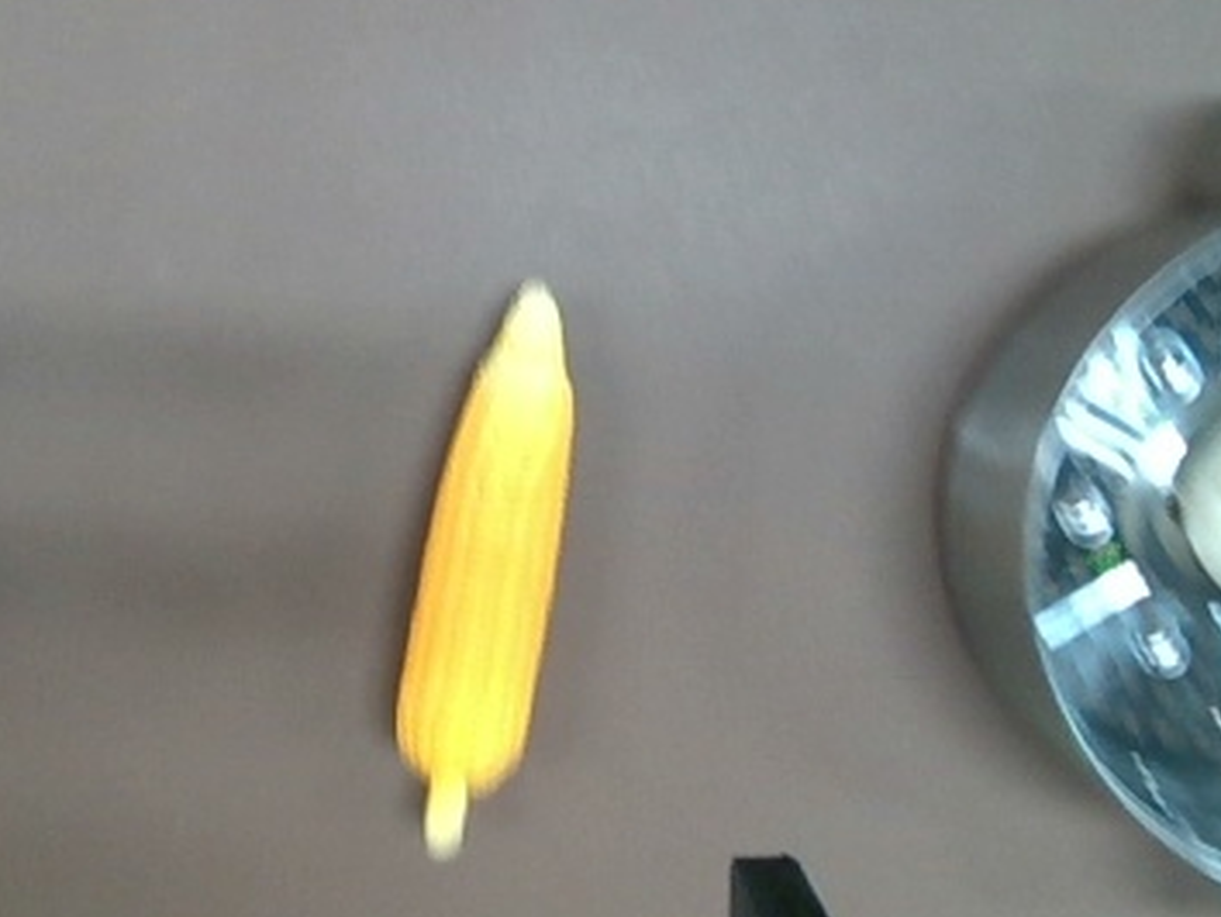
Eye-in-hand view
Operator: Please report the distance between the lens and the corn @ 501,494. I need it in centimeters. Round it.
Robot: Roughly 46 centimeters from the viewpoint.
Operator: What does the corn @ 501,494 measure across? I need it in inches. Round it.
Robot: About 2 inches.
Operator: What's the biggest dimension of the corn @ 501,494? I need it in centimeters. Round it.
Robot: Looks like 22 centimeters.
